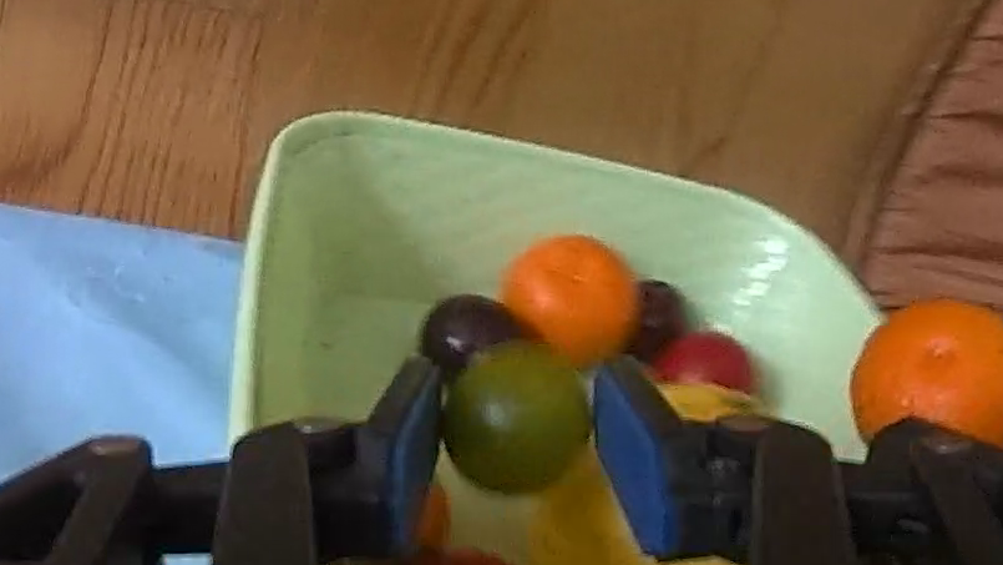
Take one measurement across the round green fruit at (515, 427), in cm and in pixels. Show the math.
Real span ≈ 2.7 cm
Edge pixels: (511, 342), (519, 497)
Span in the image = √((519 − 511)² + (497 − 342)²) = 155 px
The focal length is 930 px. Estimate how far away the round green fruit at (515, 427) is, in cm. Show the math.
Distance = focal length × real span / span in the image = 930 × 2.7 / 155 = 16.2 cm
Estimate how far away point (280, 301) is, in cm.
20.1
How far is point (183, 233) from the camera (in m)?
0.261
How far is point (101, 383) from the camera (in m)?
0.200
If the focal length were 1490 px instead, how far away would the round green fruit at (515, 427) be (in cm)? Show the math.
Distance = focal length × real span / span in the image = 1490 × 2.7 / 155 = 26.0 cm
